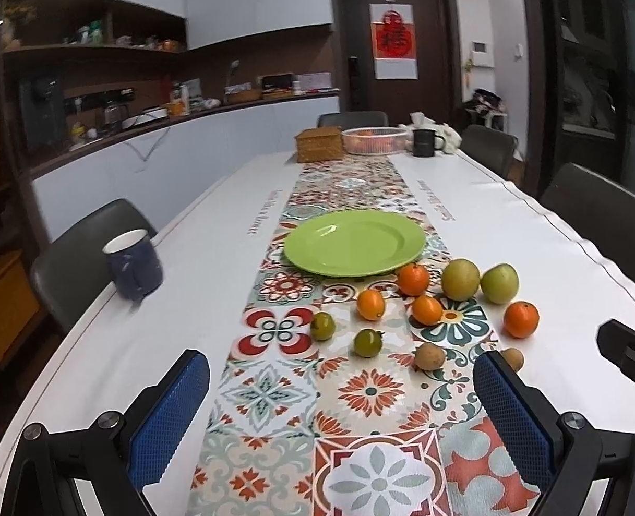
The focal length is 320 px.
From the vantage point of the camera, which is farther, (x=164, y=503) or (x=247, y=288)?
(x=247, y=288)

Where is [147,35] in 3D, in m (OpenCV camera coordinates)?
(-1.252, -1.587, 1.649)

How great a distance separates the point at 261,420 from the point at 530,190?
2.251m

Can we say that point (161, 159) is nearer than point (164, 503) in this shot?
No

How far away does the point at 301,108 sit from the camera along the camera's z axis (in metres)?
2.024

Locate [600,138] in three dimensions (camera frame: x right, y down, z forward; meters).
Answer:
(2.037, -0.897, 1.524)

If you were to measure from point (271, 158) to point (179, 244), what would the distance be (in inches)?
30.21

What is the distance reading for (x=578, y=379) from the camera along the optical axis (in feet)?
0.731

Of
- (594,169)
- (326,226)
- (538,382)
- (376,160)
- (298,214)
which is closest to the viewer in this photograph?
(538,382)

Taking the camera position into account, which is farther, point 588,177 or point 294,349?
point 588,177

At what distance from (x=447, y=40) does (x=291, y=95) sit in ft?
4.506

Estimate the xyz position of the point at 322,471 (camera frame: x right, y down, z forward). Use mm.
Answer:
(1, 162, 206)

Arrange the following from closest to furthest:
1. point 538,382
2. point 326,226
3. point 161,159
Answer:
point 538,382 → point 326,226 → point 161,159

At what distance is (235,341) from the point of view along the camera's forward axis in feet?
1.152

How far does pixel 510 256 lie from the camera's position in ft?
1.429

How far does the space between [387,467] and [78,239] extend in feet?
2.154

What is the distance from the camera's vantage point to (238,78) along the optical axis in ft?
7.090

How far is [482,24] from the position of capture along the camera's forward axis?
5.822 feet

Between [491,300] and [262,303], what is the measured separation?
0.938 ft

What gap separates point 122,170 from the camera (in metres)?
1.155

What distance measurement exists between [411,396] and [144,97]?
2.374 metres

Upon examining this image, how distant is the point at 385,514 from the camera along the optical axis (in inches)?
6.58

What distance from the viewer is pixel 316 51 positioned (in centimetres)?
204.3
